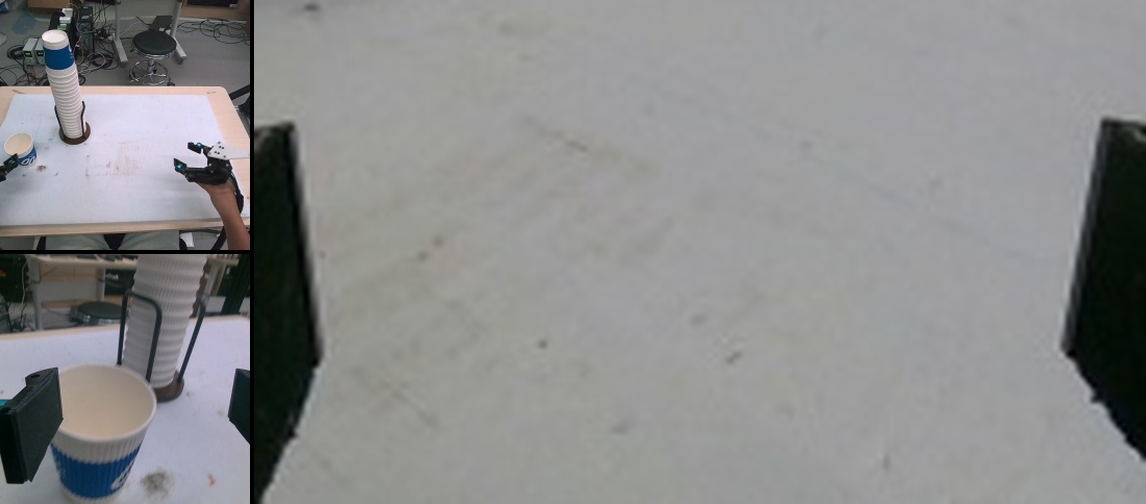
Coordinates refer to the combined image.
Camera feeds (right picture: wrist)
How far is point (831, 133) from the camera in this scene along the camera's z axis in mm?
322

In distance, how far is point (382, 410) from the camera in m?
0.237

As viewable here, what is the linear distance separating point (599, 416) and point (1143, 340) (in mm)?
150

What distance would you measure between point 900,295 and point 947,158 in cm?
6.0

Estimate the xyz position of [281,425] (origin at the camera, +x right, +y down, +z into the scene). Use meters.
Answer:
(-0.040, 0.016, 0.100)

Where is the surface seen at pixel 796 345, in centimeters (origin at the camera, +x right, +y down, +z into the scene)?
(2.1, 2.2, 25.6)

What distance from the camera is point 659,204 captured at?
0.296 metres

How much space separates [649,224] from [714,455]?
79mm

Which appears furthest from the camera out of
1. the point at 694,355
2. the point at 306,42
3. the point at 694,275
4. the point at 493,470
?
the point at 306,42

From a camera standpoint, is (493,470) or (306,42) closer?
(493,470)

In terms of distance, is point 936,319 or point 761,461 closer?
point 761,461

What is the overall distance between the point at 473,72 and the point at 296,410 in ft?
0.830

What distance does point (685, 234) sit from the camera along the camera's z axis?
0.938ft

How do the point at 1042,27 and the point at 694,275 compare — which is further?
the point at 1042,27

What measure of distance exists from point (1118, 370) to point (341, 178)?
0.241 meters

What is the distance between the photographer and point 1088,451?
0.235 metres

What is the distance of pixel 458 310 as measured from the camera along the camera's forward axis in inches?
10.35

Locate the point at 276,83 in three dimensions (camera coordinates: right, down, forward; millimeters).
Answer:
(-136, -54, 340)

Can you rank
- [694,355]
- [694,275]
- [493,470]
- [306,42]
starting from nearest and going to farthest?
1. [493,470]
2. [694,355]
3. [694,275]
4. [306,42]

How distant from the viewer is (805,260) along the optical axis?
280 millimetres

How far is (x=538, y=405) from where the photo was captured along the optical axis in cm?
24.0

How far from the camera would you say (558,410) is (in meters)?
0.239

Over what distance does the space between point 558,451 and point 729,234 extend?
0.082 m
